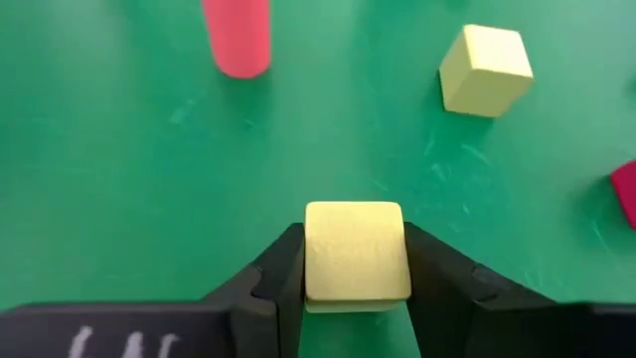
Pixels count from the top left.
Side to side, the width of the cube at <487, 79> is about 4 centimetres.
